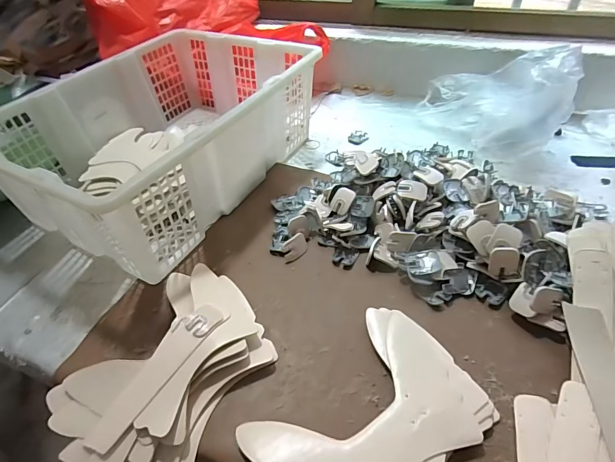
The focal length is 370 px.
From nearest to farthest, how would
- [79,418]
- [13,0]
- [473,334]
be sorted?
[79,418] → [473,334] → [13,0]

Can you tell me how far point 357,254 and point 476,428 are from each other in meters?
0.24

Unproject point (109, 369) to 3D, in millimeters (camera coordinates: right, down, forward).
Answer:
(-214, 149, 394)

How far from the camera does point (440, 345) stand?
415mm

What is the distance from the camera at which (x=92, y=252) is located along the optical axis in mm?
537

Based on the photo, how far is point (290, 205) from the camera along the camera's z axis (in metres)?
0.59

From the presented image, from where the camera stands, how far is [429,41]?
787 millimetres

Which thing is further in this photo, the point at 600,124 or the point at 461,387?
the point at 600,124

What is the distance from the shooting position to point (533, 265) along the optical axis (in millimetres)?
425

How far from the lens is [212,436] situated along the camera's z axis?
36.3 centimetres

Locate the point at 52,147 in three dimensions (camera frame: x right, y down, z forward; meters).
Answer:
(-0.431, -0.141, 0.611)

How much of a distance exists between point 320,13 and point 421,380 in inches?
32.34

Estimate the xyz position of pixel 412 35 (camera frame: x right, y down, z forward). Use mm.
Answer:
(223, -415, 807)

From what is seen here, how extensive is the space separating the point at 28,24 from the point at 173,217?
2.452 feet

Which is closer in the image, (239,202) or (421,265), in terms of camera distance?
(421,265)

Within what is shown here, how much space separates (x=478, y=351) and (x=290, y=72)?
457 mm

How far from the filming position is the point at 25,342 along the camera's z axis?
17.47 inches

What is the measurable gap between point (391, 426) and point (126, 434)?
0.25 m

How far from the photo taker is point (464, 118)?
2.425ft

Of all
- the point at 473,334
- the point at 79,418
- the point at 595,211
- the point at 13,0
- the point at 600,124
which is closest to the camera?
the point at 79,418

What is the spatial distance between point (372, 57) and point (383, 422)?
751 millimetres

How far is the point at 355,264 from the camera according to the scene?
1.679 feet
